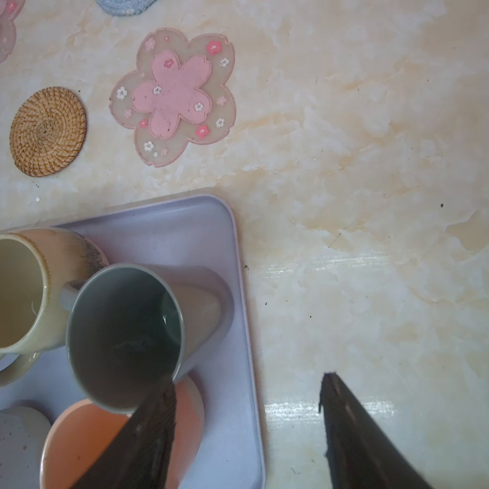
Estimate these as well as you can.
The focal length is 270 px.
Operator: Distance and direction, both horizontal and vertical, from the gripper's aim to the orange cup @ x=84, y=430? A rough figure will do.
Robot: 124 millimeters to the left; 133 millimeters down
Operator: Starting from the current fingertip position, how should the arm move in the gripper frame to reach the pink flower coaster @ x=171, y=100? A rough figure will do.
Robot: 82 millimeters to the left; 74 millimeters up; 277 millimeters forward
Operator: Euclidean distance, fingertips → the beige cup @ x=19, y=267? A rough figure will do.
Robot: 255 millimeters
